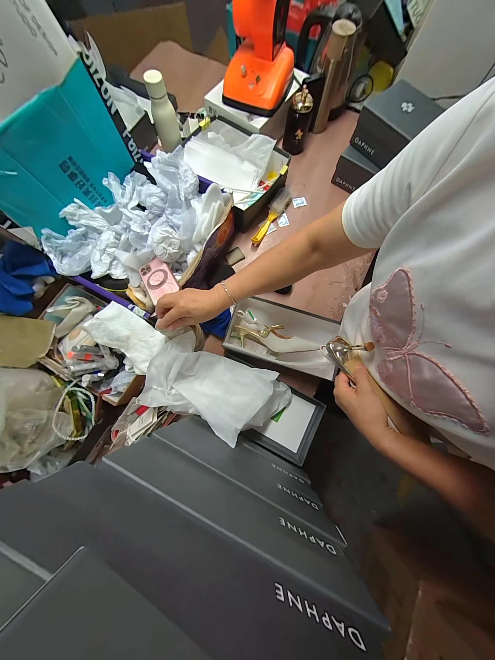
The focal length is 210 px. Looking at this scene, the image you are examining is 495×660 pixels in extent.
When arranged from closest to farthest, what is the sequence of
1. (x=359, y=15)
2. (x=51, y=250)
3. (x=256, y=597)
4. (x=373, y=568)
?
(x=256, y=597) → (x=51, y=250) → (x=359, y=15) → (x=373, y=568)

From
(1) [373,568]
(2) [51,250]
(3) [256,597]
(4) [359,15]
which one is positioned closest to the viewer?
(3) [256,597]

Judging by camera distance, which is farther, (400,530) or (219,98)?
(400,530)

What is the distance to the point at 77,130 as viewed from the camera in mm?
416

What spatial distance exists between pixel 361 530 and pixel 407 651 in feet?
1.105

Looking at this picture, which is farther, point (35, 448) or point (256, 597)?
point (35, 448)

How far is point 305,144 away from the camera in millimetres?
761

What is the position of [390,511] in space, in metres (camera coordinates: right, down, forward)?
(0.766, 0.973, 1.120)

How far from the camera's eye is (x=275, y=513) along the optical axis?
0.268 m

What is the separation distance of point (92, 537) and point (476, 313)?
0.349m

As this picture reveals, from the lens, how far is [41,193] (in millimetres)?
425

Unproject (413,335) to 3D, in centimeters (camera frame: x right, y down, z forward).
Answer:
(19.7, 0.7, 24.7)

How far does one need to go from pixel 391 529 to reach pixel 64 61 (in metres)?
1.947

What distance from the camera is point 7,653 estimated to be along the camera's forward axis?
0.229 feet

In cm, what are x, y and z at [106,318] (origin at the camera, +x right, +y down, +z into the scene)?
(-31.0, -2.6, 46.0)

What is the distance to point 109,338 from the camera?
0.469 m

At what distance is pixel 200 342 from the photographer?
0.578 meters

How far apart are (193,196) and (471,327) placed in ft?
1.983

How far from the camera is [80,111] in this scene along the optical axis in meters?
0.409

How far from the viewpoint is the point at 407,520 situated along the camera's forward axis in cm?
109.0

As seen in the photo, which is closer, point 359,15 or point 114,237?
point 114,237

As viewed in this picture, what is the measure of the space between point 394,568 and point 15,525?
4.953ft

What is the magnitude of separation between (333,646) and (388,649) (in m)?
1.221
